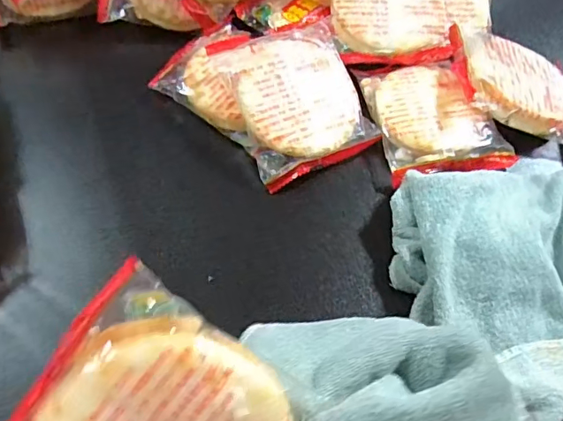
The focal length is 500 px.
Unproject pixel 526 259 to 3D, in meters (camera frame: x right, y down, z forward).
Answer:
(0.131, 0.026, 0.264)

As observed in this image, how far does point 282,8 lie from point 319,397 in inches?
11.83

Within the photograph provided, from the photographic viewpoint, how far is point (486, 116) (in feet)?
1.087

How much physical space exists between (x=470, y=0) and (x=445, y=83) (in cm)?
8.6

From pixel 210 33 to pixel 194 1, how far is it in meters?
0.025

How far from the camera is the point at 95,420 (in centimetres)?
14.8

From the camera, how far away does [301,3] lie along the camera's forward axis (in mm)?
383

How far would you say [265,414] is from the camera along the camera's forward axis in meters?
0.159

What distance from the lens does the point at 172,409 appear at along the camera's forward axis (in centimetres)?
15.1

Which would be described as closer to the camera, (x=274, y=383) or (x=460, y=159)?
(x=274, y=383)

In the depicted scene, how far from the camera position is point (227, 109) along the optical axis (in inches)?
12.88

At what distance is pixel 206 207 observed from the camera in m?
0.317

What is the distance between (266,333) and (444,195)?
0.126 meters

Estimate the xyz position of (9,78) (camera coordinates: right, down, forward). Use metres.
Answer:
(-0.198, -0.096, 0.362)

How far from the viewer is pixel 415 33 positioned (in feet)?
1.144

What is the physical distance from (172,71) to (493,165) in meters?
0.228

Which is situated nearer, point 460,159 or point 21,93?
point 460,159

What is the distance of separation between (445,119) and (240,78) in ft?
0.450

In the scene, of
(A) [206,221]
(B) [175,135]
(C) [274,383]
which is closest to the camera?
(C) [274,383]

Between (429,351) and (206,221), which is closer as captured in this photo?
(429,351)

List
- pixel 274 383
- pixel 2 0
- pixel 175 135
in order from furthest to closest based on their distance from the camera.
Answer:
pixel 2 0
pixel 175 135
pixel 274 383

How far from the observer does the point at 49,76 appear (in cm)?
36.8

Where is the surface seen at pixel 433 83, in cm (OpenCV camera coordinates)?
(10.7, -8.9, 34.6)
